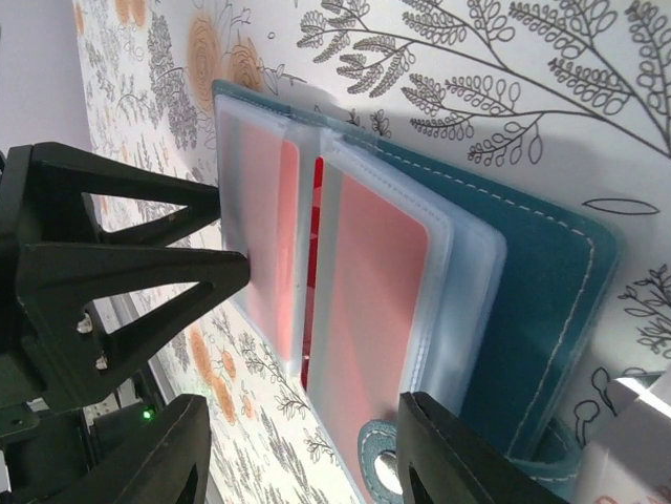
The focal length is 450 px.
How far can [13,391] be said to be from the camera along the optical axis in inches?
5.46

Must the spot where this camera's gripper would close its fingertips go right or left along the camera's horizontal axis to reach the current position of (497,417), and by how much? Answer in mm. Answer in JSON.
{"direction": "right", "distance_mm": 41}

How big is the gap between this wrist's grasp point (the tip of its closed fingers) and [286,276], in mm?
61

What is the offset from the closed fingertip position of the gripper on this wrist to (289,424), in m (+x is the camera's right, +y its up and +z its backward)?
(-0.016, -0.045, -0.112)

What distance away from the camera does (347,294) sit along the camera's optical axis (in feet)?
0.392

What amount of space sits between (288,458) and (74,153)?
170 mm

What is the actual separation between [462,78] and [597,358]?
0.198 ft

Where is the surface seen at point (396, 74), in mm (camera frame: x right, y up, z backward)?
(14, 43, -110)

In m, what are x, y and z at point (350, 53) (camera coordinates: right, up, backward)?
(0.004, 0.053, -0.121)

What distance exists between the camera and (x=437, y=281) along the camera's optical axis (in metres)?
0.089

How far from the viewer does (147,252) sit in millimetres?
154

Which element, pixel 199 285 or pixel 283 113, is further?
pixel 199 285

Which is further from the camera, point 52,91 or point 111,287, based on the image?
point 52,91

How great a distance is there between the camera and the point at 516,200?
3.56 inches

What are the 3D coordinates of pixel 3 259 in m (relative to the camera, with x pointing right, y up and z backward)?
(-0.106, -0.002, -0.134)

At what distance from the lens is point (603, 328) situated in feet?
0.274

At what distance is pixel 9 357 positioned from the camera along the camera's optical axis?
0.130 metres

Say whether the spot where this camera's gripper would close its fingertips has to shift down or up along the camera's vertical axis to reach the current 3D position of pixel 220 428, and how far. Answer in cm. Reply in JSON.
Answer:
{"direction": "down", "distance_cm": 8.9}

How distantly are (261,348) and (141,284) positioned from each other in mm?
79

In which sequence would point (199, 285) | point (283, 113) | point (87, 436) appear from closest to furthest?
point (283, 113)
point (199, 285)
point (87, 436)

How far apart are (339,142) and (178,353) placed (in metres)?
0.304

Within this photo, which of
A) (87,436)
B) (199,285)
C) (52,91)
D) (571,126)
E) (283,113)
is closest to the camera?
(571,126)

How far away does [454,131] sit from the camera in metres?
0.100

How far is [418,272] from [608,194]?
1.37 inches

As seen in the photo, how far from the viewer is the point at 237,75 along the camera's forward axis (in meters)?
0.176

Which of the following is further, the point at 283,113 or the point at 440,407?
the point at 283,113

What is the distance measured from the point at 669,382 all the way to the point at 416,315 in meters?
0.042
